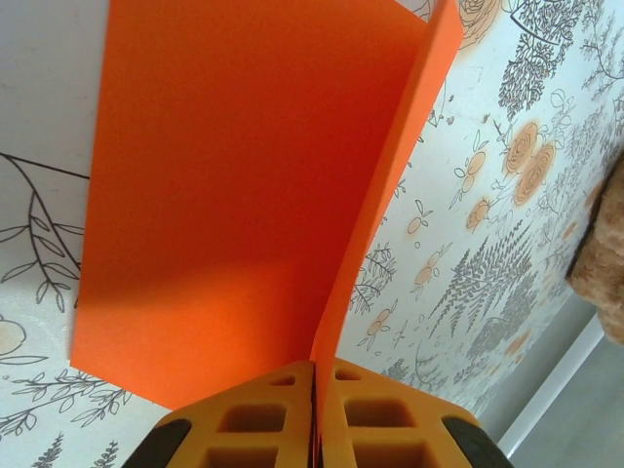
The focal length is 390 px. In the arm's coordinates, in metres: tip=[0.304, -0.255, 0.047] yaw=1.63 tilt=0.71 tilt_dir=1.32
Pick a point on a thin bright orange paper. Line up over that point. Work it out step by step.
Thin bright orange paper: pixel (260, 124)
Where the gripper would land: (259, 317)
Gap right in the image ≈ 0.010 m
Gap up in the image ≈ 0.052 m
Image right, in the arm's axes = (cos(yaw), sin(yaw)) = (cos(1.63), sin(1.63)) = (-0.059, 0.998)
Image up, in the arm's axes = (-sin(yaw), cos(yaw)) = (-0.998, -0.059)
Move = gap right * image right + gap up * image up = 0.010 * (-0.059, 0.998) + 0.052 * (-0.998, -0.059) = (-0.052, 0.007) m
New position = tip + move = (0.304, -0.255) + (-0.052, 0.007) = (0.252, -0.248) m
Distance to move = sqrt((-0.052)^2 + 0.007^2) = 0.052 m
Lined up to begin with (within 0.02 m)? 0.052 >= 0.02, so no
